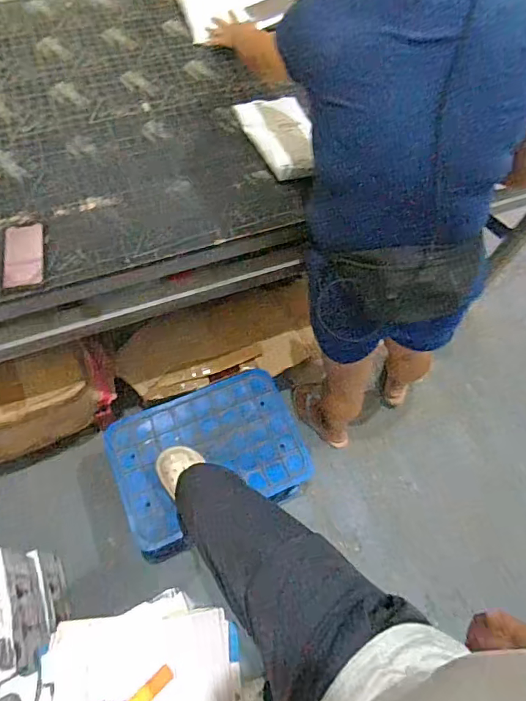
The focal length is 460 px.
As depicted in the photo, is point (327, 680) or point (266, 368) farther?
point (266, 368)

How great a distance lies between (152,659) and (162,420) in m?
0.62

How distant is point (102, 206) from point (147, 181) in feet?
0.37

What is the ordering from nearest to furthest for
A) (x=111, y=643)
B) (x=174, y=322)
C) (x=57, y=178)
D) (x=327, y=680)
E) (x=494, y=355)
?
(x=327, y=680) → (x=111, y=643) → (x=57, y=178) → (x=174, y=322) → (x=494, y=355)

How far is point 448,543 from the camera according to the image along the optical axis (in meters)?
1.51

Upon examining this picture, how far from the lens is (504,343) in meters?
1.82

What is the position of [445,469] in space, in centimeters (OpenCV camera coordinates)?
(58.9, 37.8, 158.5)

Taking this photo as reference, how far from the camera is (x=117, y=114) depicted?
100.0cm

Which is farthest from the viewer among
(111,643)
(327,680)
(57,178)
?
(57,178)

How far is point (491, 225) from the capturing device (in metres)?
0.85

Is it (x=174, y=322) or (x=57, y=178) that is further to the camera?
(x=174, y=322)

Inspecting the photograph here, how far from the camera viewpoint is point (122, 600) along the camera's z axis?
137.1 centimetres

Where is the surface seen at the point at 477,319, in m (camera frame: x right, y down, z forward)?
(0.810, -0.123, 1.803)

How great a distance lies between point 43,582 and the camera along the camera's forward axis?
45.81 inches

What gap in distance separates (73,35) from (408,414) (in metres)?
1.52

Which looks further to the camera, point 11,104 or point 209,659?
point 11,104

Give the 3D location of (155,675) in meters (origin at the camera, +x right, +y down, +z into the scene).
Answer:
(-0.168, 0.498, 0.761)

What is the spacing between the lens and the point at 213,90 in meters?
1.08

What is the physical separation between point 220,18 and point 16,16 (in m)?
0.56

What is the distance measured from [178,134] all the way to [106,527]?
1.14 m

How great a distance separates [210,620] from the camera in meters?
0.80

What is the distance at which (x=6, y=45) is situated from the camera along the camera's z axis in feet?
3.59

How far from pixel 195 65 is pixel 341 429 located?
45.56 inches
